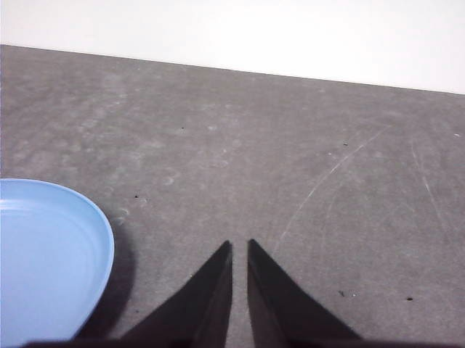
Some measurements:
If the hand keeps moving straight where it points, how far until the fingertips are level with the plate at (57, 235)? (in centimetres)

12.8

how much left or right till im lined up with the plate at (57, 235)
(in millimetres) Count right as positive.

-149

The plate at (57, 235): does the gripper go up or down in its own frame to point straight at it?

down

